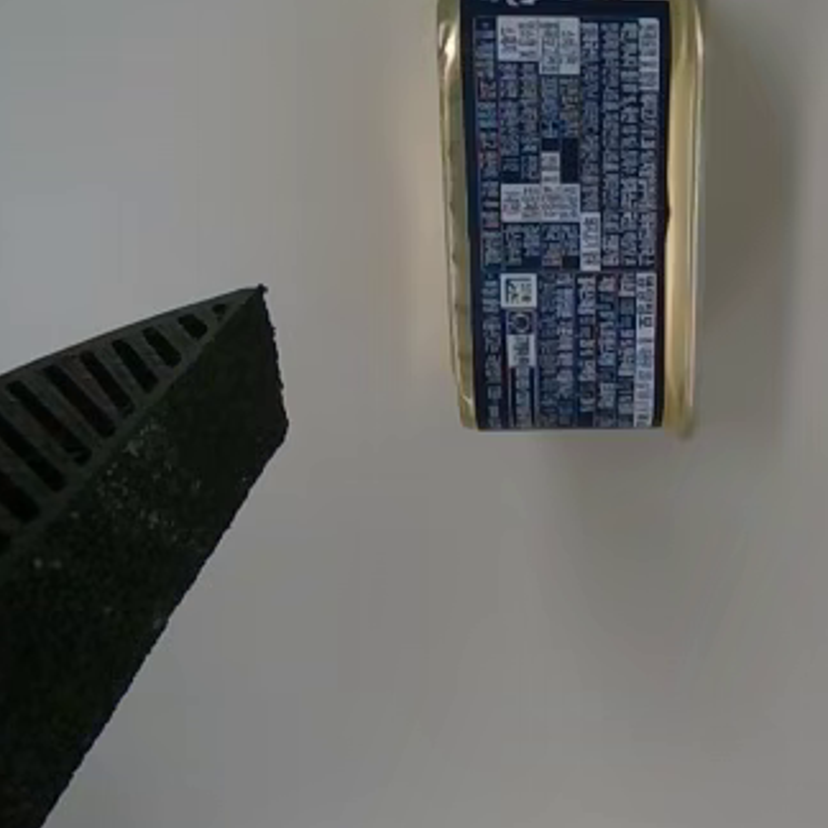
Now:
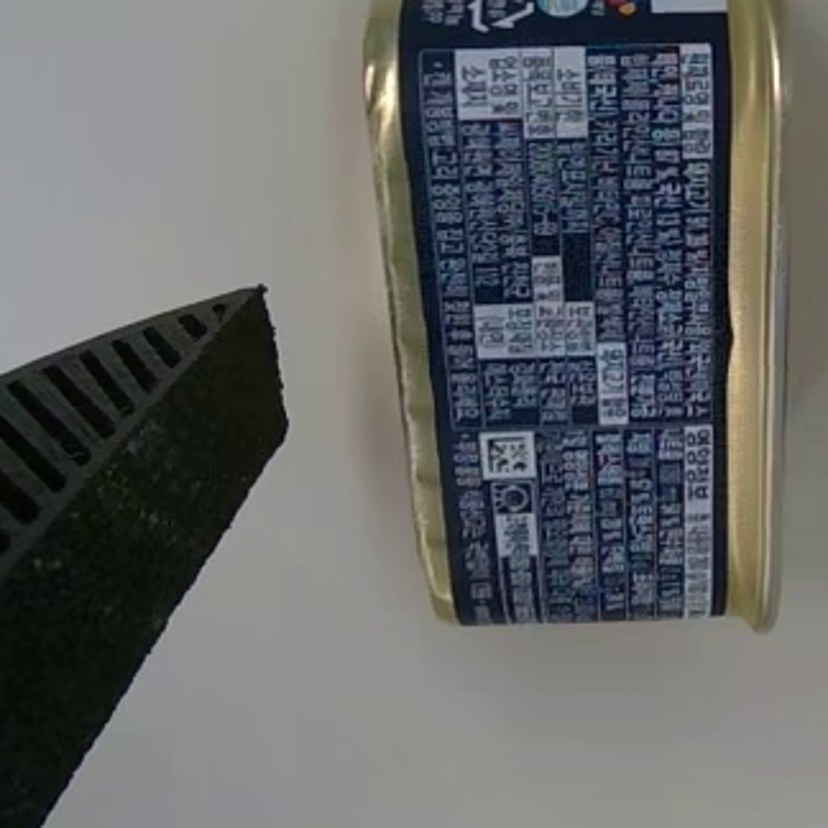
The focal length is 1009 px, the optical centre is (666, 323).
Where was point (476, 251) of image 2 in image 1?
[505, 147]
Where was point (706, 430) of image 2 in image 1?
[651, 276]
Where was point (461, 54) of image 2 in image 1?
[500, 19]
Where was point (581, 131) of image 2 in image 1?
[575, 70]
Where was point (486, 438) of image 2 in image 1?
[505, 277]
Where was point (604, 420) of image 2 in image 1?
[584, 267]
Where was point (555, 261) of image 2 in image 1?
[555, 156]
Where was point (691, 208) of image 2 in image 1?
[644, 123]
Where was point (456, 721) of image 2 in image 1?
[449, 565]
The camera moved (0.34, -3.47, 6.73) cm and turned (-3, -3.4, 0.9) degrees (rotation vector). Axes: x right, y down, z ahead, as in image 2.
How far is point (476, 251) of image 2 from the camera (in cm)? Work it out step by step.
Match in image 1: (505, 147)
Lens distortion: small
Corrected for the turn = (505, 147) rotated by (3, 3.4, -0.9) degrees = (561, 96)
Parallax in y = 96 - 251 = -155 px
Pixels from centre = 96 - 323 = -227 px
Depth = (focal length * move down - pixels from centre * move ahead) / parallax = (1009 * (-3.47) - (-227) * 6.73) / (-155) = (-3501.23 - (-1527.71)) / (-155) = -1973.52 / (-155) = 12.7 cm
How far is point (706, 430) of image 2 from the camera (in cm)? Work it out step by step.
Match in image 1: (651, 276)
Lens distortion: small
Corrected for the turn = (651, 276) rotated by (3, 3.4, -0.9) degrees = (710, 223)
Parallax in y = 223 - 430 = -207 px
Pixels from centre = 223 - 323 = -100 px
Depth = (focal length * move down - pixels from centre * move ahead) / parallax = (1009 * (-3.47) - (-100) * 6.73) / (-207) = (-3501.23 - (-673)) / (-207) = -2828.23 / (-207) = 13.7 cm
